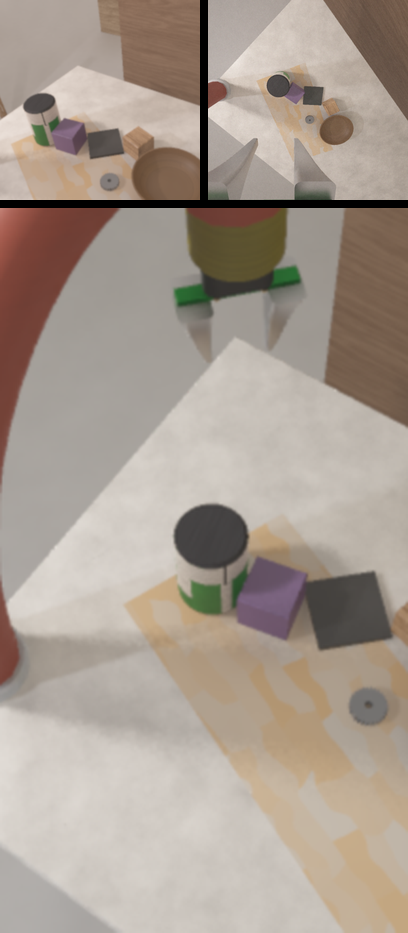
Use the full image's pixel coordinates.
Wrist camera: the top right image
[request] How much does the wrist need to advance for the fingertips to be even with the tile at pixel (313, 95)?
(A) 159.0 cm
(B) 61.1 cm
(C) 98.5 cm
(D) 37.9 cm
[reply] D
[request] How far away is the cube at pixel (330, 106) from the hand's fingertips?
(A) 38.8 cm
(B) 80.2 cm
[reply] A
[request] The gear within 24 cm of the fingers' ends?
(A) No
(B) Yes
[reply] A
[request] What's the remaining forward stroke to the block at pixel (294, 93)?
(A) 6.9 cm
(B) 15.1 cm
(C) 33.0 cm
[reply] C
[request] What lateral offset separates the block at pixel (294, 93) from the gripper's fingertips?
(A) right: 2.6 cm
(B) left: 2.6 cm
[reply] A
